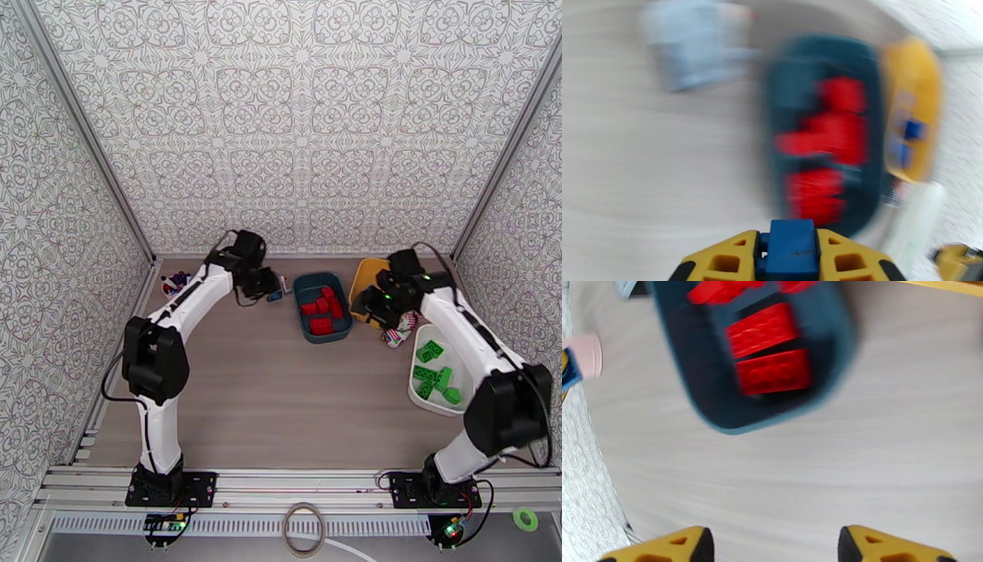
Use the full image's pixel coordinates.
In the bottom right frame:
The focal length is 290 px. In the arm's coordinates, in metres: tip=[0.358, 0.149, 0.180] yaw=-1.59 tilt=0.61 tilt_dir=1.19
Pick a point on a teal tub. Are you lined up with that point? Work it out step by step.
Teal tub: pixel (675, 322)
Where the gripper would land if it went straight down: (895, 409)
Gap right in the picture ≈ -0.195 m
Gap up in the picture ≈ 0.069 m
Picture right, in the arm's axes = (cos(yaw), sin(yaw)) = (cos(-1.59), sin(-1.59)) = (-0.019, -1.000)
Picture up, in the arm's axes = (-sin(yaw), cos(yaw)) = (1.000, -0.019)
Move = gap right · picture right + gap up · picture up = -0.195 · (-0.019, -1.000) + 0.069 · (1.000, -0.019) = (0.073, 0.194) m
New position = tip + move = (0.358, 0.149) + (0.073, 0.194) = (0.431, 0.343) m
Length of the move = √(0.073² + 0.194²) = 0.207 m
Lined up (within 0.02 m)? 0.207 ≥ 0.02, so no
